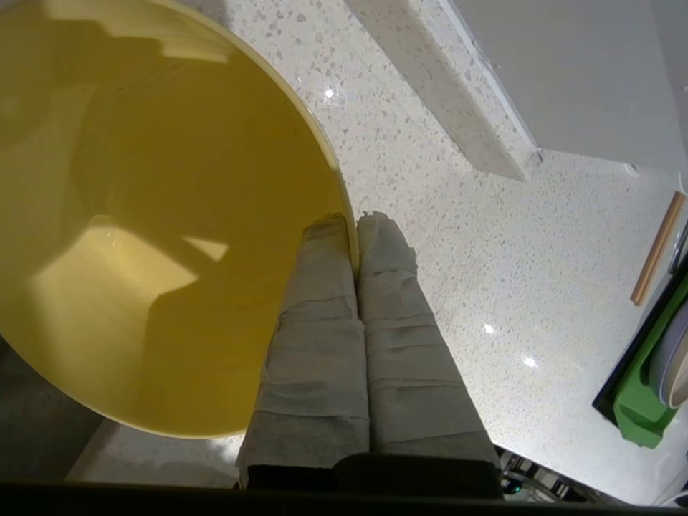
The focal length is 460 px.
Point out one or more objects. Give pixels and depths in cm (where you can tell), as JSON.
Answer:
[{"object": "speckled counter", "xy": [453, 236], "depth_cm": 33.3}, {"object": "green rack", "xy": [646, 402], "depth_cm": 66.0}, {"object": "yellow bowl", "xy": [130, 215]}]

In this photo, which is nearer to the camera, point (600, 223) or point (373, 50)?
point (373, 50)

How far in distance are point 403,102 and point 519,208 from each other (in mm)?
149

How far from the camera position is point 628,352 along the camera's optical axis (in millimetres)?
607

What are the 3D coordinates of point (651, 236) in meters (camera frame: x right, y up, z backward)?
(0.328, 0.023, -0.521)

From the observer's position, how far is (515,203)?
1.181ft

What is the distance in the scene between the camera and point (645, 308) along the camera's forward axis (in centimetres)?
58.8

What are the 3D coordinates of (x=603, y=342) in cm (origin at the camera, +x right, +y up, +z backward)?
(29.6, -9.7, -55.3)

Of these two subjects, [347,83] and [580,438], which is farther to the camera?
[580,438]

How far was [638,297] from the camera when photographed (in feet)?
1.83

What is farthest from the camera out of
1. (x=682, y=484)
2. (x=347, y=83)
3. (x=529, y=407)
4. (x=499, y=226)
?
(x=682, y=484)

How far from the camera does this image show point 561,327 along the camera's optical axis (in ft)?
1.57

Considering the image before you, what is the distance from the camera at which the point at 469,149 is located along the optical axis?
29.6 centimetres

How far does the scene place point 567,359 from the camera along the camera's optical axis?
0.51m

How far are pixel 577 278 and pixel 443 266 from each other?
0.20 metres

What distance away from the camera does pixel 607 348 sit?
566 mm

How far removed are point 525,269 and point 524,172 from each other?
138mm

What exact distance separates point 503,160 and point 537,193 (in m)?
0.10
